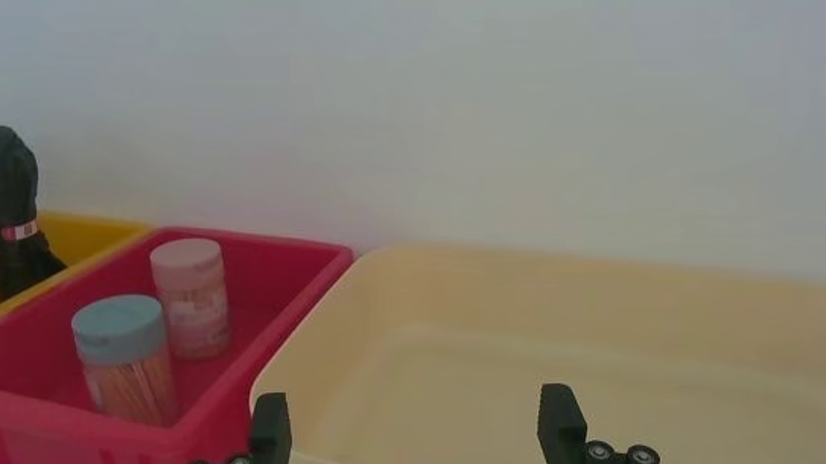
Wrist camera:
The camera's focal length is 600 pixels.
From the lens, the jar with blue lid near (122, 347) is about thirty-three centimetres away.
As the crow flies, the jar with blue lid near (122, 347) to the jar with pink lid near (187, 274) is nine centimetres.
